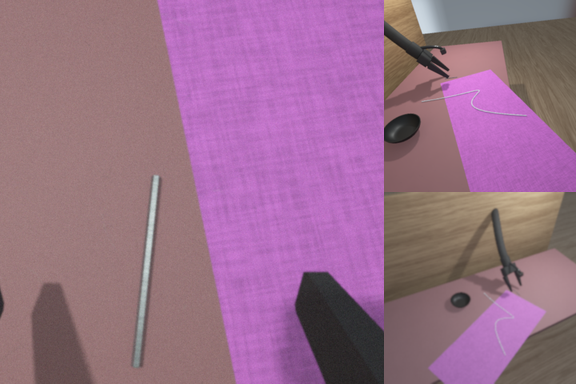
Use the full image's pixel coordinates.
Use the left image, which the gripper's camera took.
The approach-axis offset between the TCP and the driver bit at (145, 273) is 2.1 cm.
